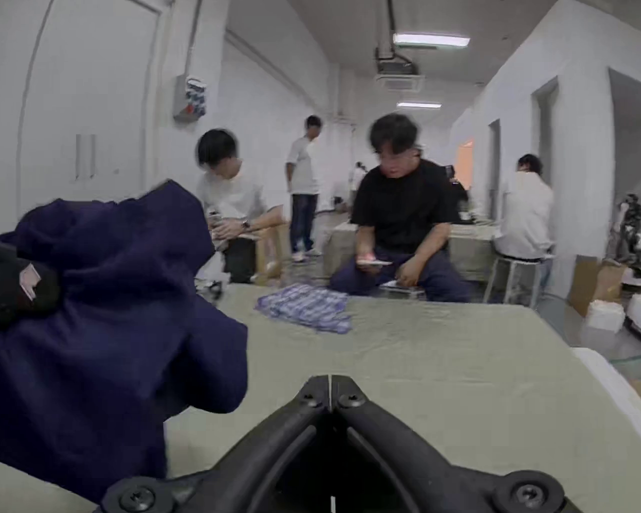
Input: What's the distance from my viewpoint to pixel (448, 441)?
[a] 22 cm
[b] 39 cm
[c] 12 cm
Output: b
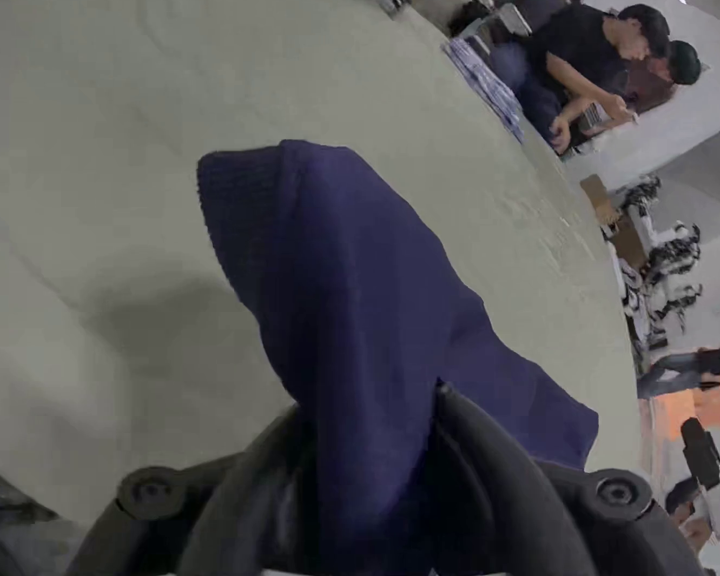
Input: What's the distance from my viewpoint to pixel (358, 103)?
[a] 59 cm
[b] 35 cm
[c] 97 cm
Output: b
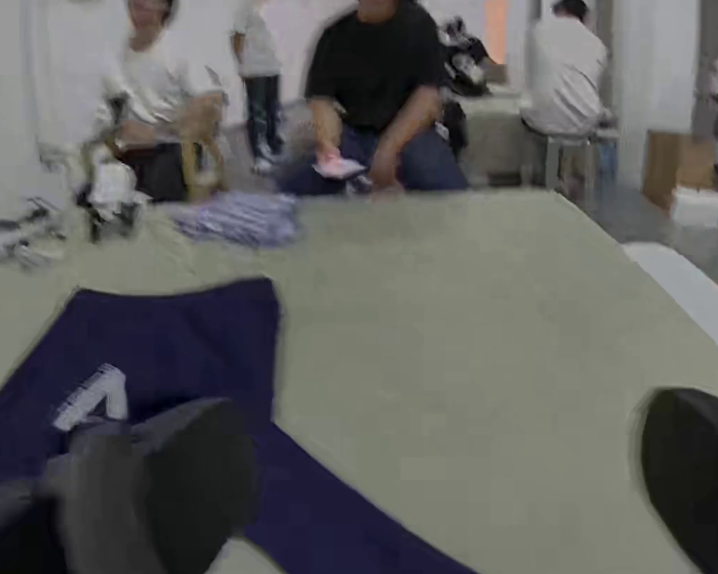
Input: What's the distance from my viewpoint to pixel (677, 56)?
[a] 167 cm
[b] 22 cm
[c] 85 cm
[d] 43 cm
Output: a
